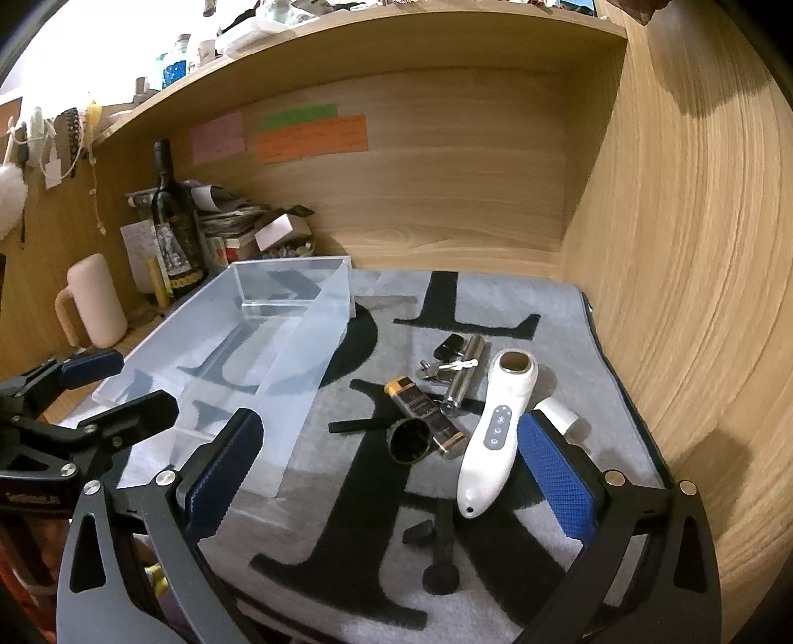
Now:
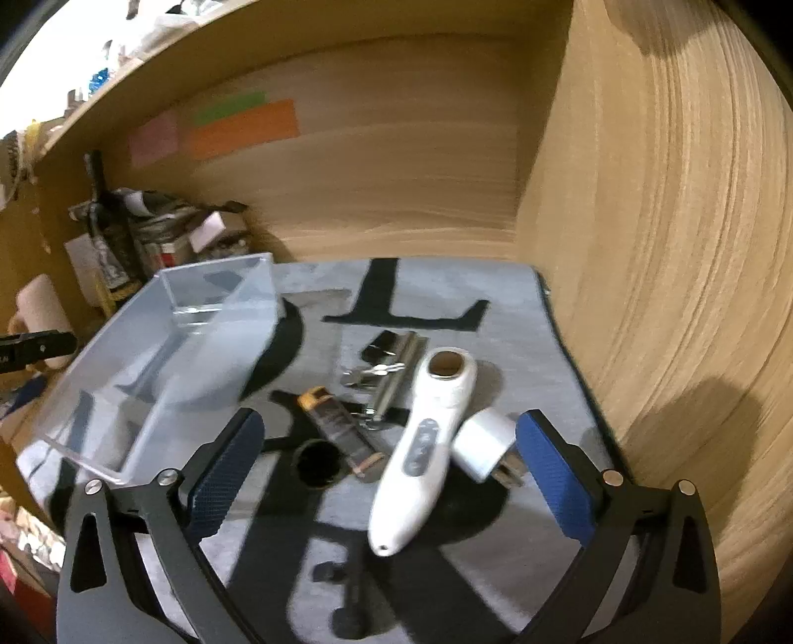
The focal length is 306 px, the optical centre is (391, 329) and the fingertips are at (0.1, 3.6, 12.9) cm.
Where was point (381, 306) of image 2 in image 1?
[446, 313]
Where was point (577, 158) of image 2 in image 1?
[622, 192]
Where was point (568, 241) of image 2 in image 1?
[611, 264]
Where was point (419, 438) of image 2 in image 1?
[496, 420]
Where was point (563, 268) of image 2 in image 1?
[606, 288]
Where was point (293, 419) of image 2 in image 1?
[375, 405]
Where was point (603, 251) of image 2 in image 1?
[641, 274]
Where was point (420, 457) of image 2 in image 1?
[498, 435]
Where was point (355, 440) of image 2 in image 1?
[440, 421]
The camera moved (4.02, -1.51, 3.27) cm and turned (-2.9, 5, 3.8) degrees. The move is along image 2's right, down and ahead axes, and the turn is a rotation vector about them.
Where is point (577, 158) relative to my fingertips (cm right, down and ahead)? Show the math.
In image 1: (622, 192)
Lens distortion: too large to triangulate
Depth by eye ≈ 18.2 cm
Right of the camera ≈ 14.8 cm
Down from the camera ≈ -13.6 cm
From the fingertips = (right, down, depth) - fingertips = (14.8, -13.6, 18.2) - (0.1, 3.6, 12.9) = (14.7, -17.2, 5.3) cm
Would the fingertips close on that exact spot? no
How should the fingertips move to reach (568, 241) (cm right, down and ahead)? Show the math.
In image 1: (611, 264)
Lens distortion: too large to triangulate
Depth by eye ≈ 22.1 cm
Right of the camera ≈ 15.1 cm
Down from the camera ≈ -7.5 cm
From the fingertips = (right, down, depth) - fingertips = (15.1, -7.5, 22.1) - (0.1, 3.6, 12.9) = (15.0, -11.1, 9.2) cm
Would the fingertips close on that exact spot? no
